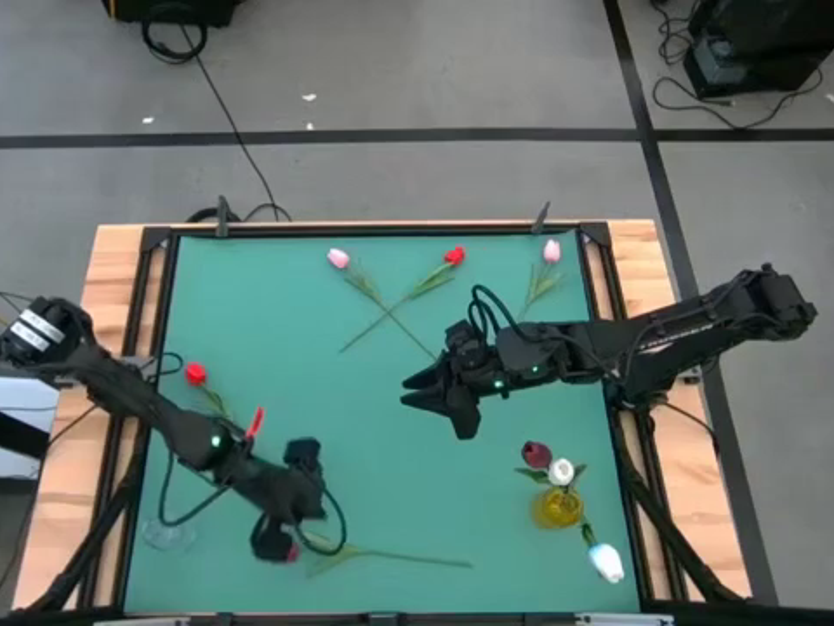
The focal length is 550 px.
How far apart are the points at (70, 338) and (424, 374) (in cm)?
47.7
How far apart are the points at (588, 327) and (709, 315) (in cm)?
13.9
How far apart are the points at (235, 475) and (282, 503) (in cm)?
7.3
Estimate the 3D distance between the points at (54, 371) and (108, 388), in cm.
6.4
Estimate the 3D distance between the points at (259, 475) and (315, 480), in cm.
10.9
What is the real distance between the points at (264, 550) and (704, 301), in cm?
66.5
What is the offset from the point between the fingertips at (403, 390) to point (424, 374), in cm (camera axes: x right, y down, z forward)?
3.1, -2.2, 0.8
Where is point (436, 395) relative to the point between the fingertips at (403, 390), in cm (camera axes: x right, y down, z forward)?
4.2, 0.1, -4.3
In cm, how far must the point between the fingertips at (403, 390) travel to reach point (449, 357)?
8.0
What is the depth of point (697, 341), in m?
0.81
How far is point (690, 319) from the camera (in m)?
0.68
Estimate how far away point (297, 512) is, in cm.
82.0
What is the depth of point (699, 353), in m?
0.81
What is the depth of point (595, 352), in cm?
70.5
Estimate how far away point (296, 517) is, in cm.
81.6
